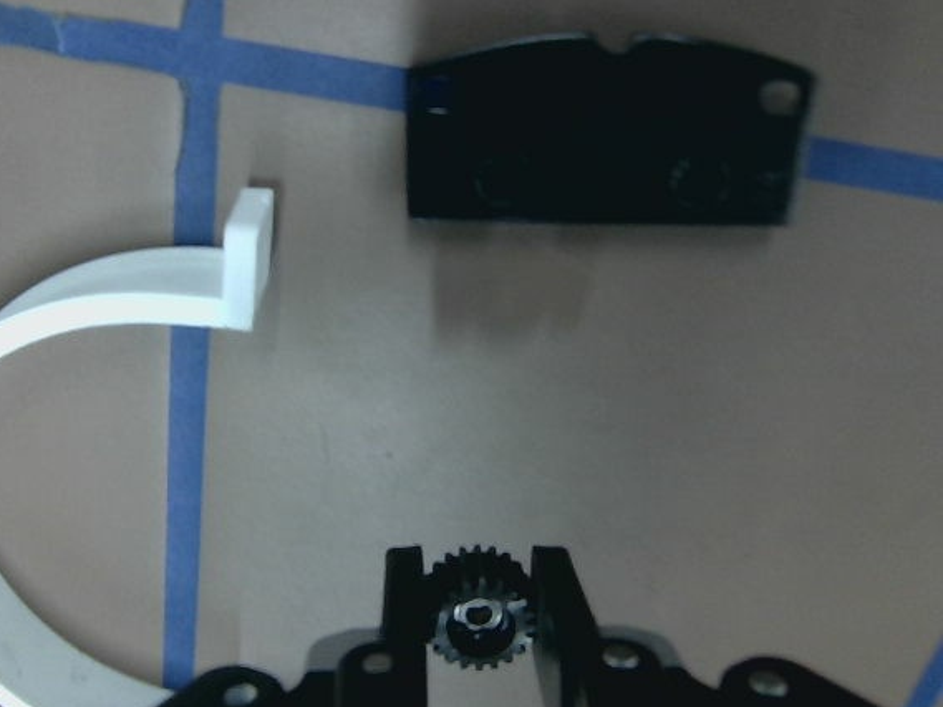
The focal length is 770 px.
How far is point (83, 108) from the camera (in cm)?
17.0
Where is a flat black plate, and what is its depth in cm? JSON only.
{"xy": [602, 133], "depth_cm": 16.5}
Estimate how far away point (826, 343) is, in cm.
19.1
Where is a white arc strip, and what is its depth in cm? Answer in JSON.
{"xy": [22, 331], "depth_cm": 16.8}
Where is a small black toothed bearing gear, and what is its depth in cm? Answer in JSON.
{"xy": [479, 633], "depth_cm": 15.3}
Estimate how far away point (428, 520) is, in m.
0.21
